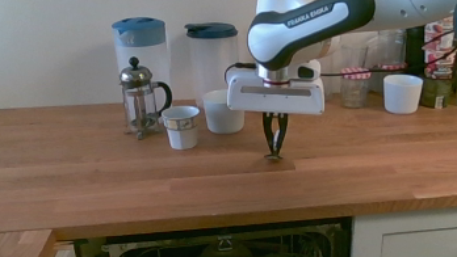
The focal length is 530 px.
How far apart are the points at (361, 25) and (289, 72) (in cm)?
26.7
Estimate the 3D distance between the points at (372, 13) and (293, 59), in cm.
17.8
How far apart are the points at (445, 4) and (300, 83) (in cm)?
37.9
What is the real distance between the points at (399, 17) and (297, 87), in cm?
33.0
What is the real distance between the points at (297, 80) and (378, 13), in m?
0.302
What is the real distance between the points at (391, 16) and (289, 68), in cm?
29.5
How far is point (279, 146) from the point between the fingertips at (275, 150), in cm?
2.2
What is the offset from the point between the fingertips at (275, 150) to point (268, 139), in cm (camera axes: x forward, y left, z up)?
-2.3, 1.3, 2.2
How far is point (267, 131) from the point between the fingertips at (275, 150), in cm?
5.2
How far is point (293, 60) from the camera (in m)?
0.894
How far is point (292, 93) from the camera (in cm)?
105.9
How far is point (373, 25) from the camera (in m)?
0.774
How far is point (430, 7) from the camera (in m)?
0.725
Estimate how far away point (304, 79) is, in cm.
102.6
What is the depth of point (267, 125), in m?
1.099
